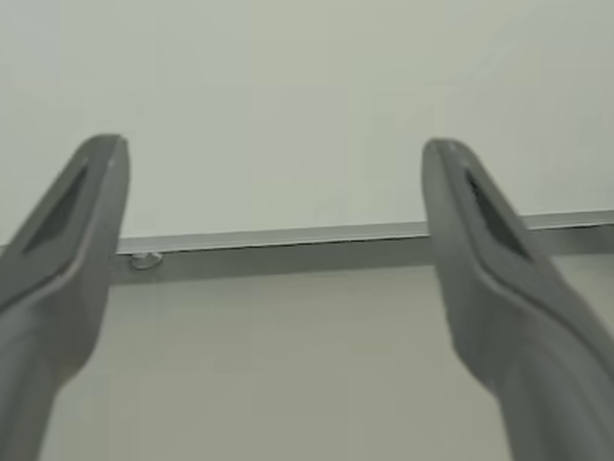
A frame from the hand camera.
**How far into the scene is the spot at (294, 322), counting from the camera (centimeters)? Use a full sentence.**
The estimated depth of the spot at (294, 322) from the camera is 78.7cm.

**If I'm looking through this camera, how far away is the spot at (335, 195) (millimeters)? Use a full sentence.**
Measured from the camera, the spot at (335, 195) is 760mm away.

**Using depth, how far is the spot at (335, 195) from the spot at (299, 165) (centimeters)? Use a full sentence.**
distance from the spot at (335, 195) to the spot at (299, 165) is roughly 5.5cm

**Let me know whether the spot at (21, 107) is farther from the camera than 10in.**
Yes.

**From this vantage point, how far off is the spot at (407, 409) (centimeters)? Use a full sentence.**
Measured from the camera, the spot at (407, 409) is 71.3cm away.

